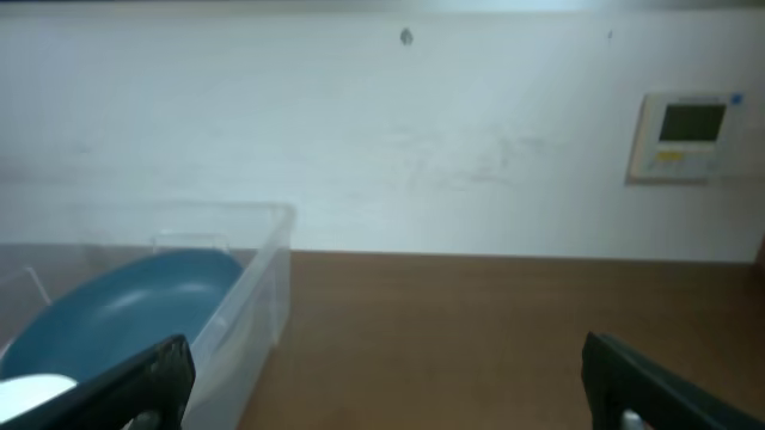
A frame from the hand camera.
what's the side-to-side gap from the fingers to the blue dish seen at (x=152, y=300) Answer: left by 25.4 cm
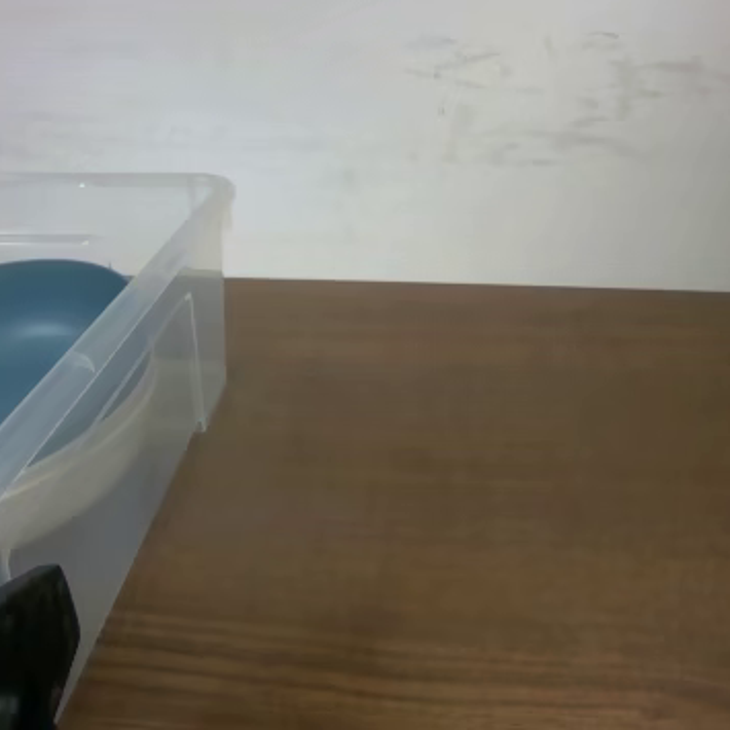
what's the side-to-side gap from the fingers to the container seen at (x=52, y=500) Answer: left by 11.8 cm
